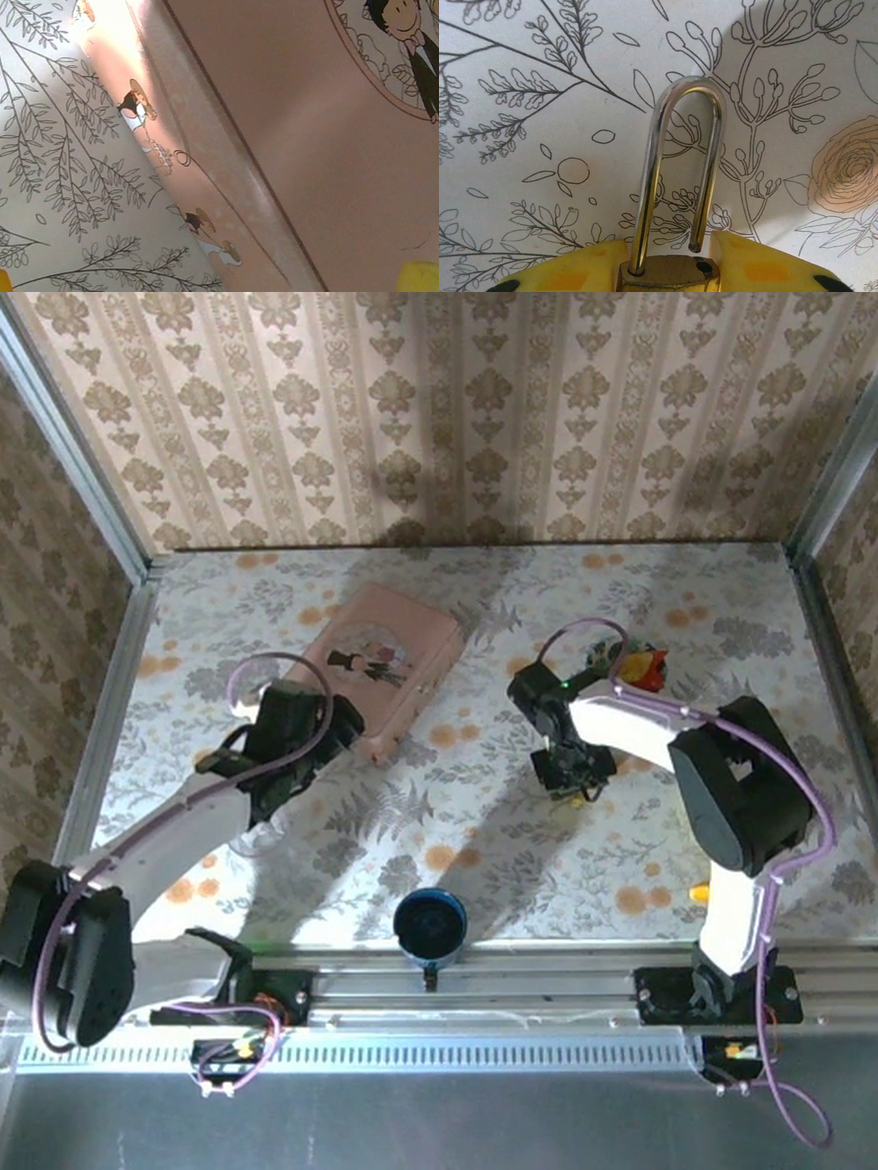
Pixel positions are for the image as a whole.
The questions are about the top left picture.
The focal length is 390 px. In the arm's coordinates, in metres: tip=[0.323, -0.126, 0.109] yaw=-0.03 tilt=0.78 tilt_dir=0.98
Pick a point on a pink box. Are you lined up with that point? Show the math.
Pink box: at (301, 134)
Going straight down, the gripper lands at: (107, 253)
Error right in the picture ~ 0.040 m
Error up in the picture ~ 0.042 m
Picture right, in the arm's axes = (cos(yaw), sin(yaw)) = (cos(-0.03), sin(-0.03)) = (1.000, -0.030)
Picture up, in the arm's axes = (-sin(yaw), cos(yaw)) = (0.030, 1.000)
Move = error right * picture right + error up * picture up = 0.040 * (1.000, -0.030) + 0.042 * (0.030, 1.000) = (0.041, 0.041) m
New position = tip + move = (0.323, -0.126) + (0.041, 0.041) = (0.364, -0.085) m
Length of the move = sqrt(0.041**2 + 0.041**2) = 0.058 m
Lined up (within 0.02 m)? 0.058 >= 0.02, so no
